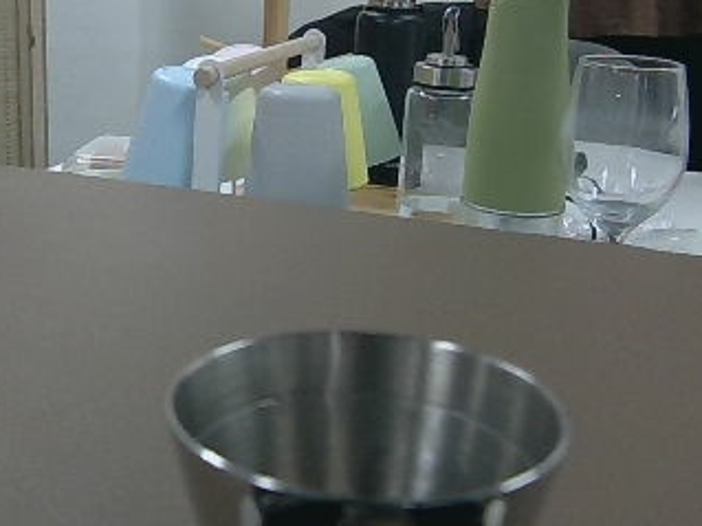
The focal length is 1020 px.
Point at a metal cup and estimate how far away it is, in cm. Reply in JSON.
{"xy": [366, 469], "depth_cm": 14.4}
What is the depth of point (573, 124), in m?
0.615
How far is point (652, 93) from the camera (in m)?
0.601
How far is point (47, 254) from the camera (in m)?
0.523
